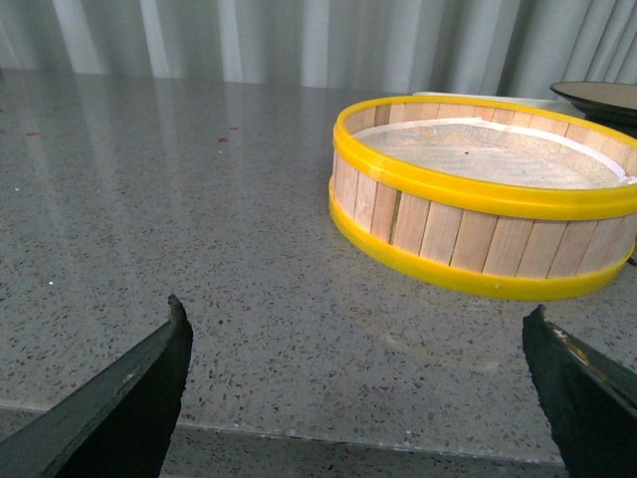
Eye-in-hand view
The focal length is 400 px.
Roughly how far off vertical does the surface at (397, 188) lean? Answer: ~7 degrees
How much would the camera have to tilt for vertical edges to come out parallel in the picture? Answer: ~31 degrees
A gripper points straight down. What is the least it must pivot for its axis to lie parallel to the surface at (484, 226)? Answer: ~2 degrees
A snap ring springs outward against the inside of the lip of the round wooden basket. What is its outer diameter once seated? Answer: ~8.8 inches
